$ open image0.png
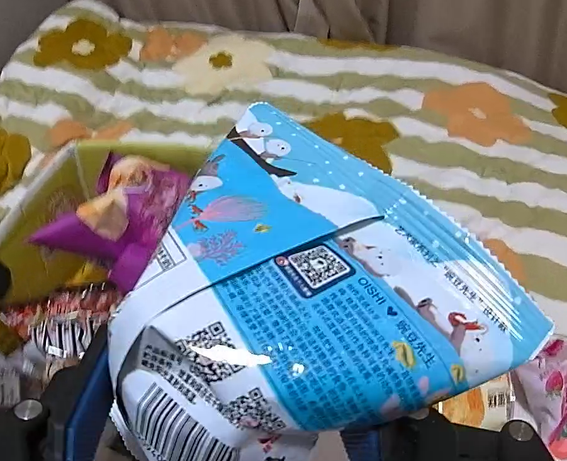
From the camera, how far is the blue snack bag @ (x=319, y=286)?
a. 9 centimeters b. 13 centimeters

a. 9 centimeters

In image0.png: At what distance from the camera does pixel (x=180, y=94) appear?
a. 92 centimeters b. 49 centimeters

a. 92 centimeters

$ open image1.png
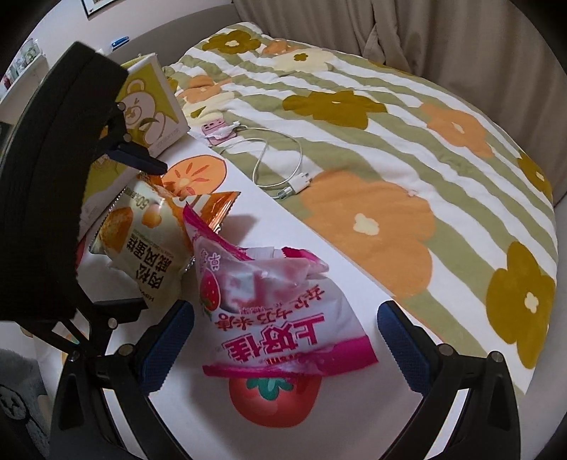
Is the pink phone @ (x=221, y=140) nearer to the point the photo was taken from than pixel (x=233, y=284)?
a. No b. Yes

a. No

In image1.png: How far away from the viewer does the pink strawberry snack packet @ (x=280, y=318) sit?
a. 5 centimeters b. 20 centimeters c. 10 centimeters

c. 10 centimeters

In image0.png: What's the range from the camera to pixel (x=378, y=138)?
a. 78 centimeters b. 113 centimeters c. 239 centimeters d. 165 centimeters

a. 78 centimeters

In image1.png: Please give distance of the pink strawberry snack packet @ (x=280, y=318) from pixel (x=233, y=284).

3 centimeters

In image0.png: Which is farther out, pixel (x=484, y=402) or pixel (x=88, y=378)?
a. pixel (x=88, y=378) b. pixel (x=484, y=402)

b. pixel (x=484, y=402)

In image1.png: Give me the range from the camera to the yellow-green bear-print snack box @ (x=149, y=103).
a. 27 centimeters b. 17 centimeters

b. 17 centimeters

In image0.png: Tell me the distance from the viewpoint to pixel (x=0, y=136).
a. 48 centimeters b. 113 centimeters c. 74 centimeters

c. 74 centimeters

